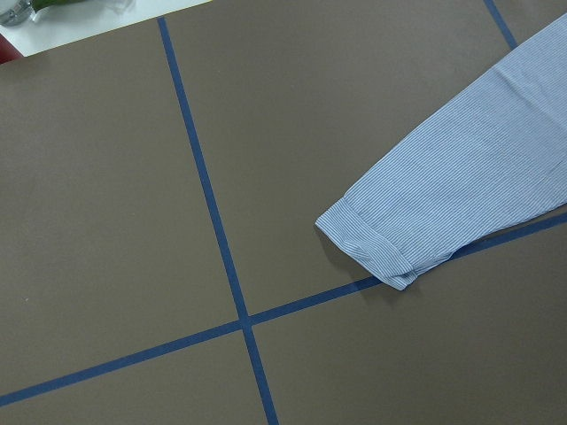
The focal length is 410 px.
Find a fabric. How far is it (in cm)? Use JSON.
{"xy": [479, 170], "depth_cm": 45.8}
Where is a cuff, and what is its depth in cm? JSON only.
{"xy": [349, 232], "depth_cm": 44.0}
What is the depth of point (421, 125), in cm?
47.4
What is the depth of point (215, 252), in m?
0.447
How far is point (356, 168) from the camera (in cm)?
46.6
